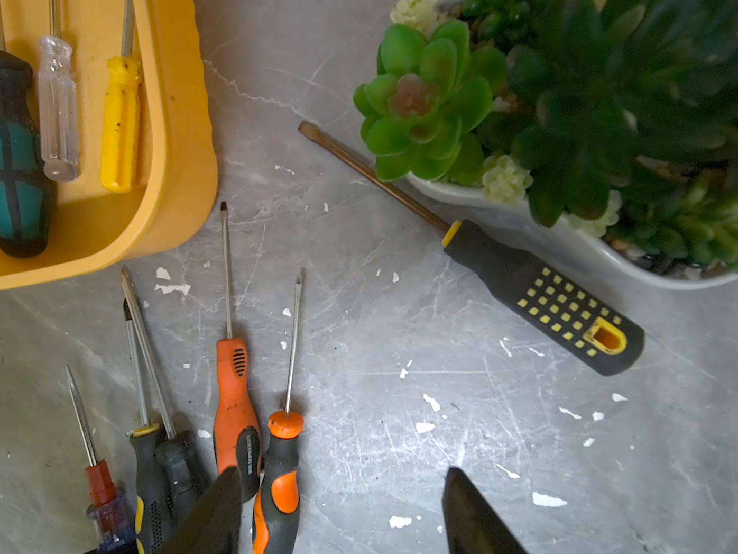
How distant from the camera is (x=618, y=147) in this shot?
114 millimetres

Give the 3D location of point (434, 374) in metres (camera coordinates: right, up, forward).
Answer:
(0.035, -0.050, 0.201)

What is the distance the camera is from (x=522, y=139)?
0.125m

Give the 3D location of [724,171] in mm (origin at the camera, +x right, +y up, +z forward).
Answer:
(117, 33, 134)

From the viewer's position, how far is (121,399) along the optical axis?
213 mm

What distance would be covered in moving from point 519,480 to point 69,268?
243 millimetres

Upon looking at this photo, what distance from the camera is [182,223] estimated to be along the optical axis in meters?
0.171

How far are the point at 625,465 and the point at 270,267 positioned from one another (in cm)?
21.0

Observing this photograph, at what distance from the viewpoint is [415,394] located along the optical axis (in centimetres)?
20.2

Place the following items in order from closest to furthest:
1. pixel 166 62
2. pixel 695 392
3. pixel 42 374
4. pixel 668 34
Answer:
pixel 668 34, pixel 166 62, pixel 695 392, pixel 42 374

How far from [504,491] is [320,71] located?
23.6 centimetres

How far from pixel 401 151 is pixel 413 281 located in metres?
0.079

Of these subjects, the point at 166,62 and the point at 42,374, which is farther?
the point at 42,374

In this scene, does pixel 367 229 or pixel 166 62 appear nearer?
pixel 166 62

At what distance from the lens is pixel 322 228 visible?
7.89 inches

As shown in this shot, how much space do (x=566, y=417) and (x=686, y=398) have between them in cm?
5.5

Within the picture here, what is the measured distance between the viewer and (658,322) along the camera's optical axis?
0.192 m

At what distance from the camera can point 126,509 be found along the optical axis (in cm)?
21.6

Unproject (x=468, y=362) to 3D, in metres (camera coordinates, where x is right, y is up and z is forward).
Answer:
(0.052, -0.043, 0.199)

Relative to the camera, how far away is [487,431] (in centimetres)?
20.1

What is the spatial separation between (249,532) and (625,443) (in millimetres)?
215

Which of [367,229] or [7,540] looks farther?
[7,540]

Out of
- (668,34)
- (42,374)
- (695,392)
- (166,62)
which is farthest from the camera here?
(42,374)
